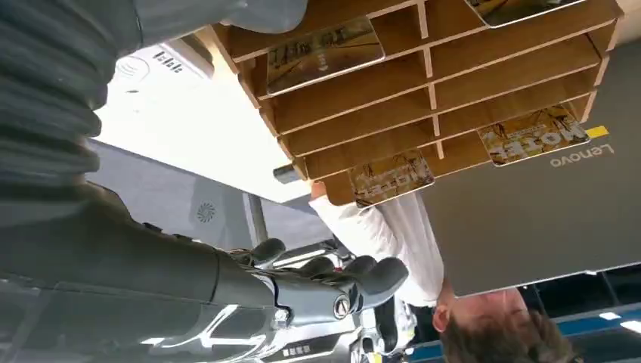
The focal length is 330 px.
Measured from the camera, the closer of the point at (241, 221) and the point at (155, 166) is the point at (241, 221).
The nearer to the camera, of the point at (348, 20) and the point at (500, 200), is the point at (348, 20).
The distance from the camera to the point at (131, 64) is 0.22 m.
When the point at (147, 195) and the point at (409, 89) are compared by distance to the camera, the closer is the point at (409, 89).
